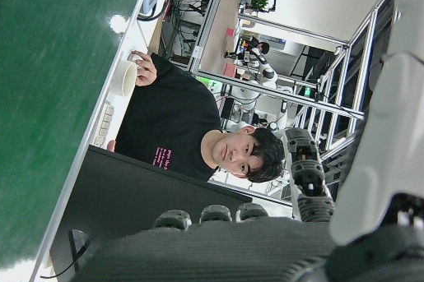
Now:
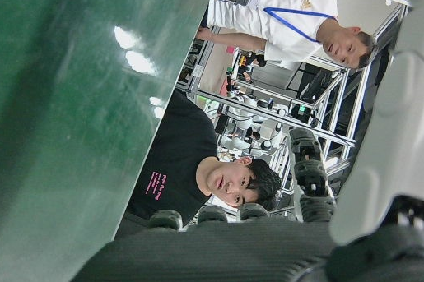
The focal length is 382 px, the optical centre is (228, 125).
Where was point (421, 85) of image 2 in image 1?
moved
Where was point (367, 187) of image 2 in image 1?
on the gripper
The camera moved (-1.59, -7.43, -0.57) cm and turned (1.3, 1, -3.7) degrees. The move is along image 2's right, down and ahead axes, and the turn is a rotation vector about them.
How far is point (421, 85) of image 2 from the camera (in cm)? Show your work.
Match in image 1: it moved, so can't triangulate
Estimated depth ≈ 8.0 cm
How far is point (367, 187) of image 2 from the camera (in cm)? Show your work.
Match in image 1: it moves with the camera, so can't triangulate
Estimated depth ≈ 8.1 cm
